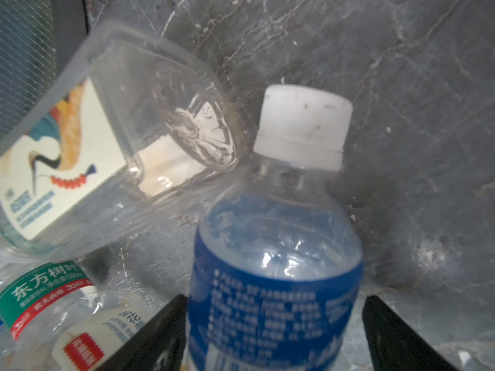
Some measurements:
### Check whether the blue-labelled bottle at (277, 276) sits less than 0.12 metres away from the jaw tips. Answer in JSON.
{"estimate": true}

